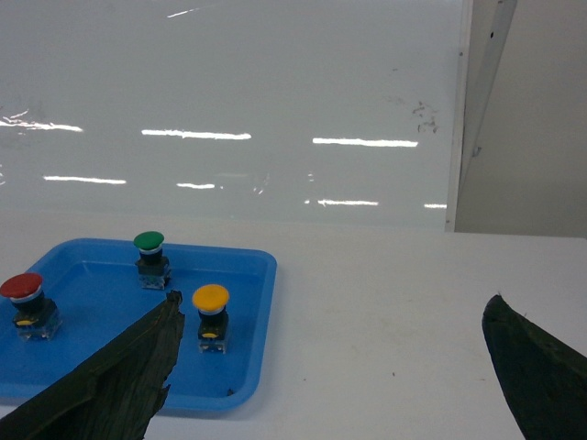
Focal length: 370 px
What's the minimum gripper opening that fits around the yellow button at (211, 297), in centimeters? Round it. 4 cm.
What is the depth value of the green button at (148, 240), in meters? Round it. 0.48 m.
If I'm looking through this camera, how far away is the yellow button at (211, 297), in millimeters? 391 mm.
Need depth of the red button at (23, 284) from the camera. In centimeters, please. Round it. 40 cm.
